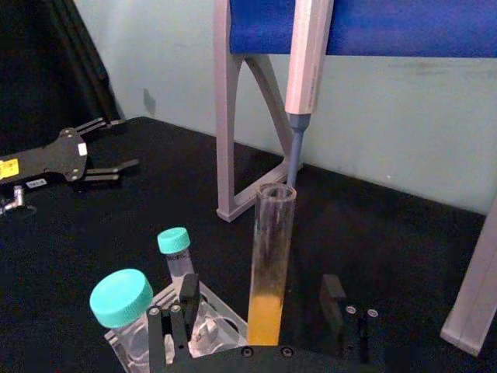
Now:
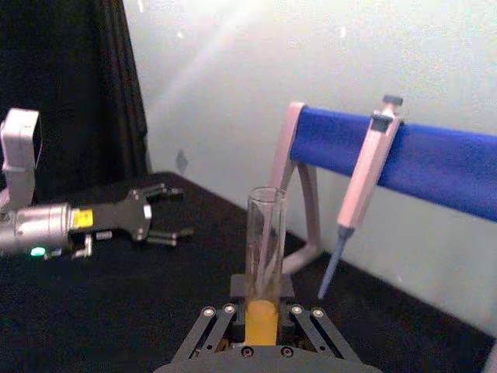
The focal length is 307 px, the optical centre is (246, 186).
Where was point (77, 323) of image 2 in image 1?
[41, 281]
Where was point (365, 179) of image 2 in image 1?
[306, 43]
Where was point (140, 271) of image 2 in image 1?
[108, 219]
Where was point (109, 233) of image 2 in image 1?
[42, 180]
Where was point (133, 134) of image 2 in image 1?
[94, 83]
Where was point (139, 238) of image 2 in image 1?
[74, 178]
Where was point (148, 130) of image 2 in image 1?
[109, 75]
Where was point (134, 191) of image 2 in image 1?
[67, 131]
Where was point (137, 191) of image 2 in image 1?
[69, 130]
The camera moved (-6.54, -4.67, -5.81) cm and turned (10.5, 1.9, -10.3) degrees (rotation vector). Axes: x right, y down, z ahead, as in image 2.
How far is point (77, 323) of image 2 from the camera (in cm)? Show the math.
Match in image 1: (41, 281)
Lens distortion: small
Without the rotation = (41, 281) rotated by (-10.5, -1.9, 10.3) degrees = (-9, 306)
Parallax in x = -9 - 77 = -86 px
Pixels from centre = -9 - 246 = -255 px
Depth = (focal length * move right - pixels from centre * move ahead) / parallax = (307 * (-6.54) - (-255) * (-5.81)) / (-86) = (-2007.78 - 1481.55) / (-86) = -3489.33 / (-86) = 40.6 cm
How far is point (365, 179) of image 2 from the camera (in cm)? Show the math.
Match in image 1: (306, 43)
Lens distortion: small
Without the rotation = (306, 43) rotated by (-10.5, -1.9, 10.3) degrees = (310, 118)
Parallax in y = 118 - 179 = -61 px
Pixels from centre = 118 - 186 = -68 px
Depth = (focal length * move down - pixels from centre * move ahead) / parallax = (307 * (-4.67) - (-68) * (-5.81)) / (-61) = (-1433.69 - 395.08) / (-61) = -1828.77 / (-61) = 30.0 cm
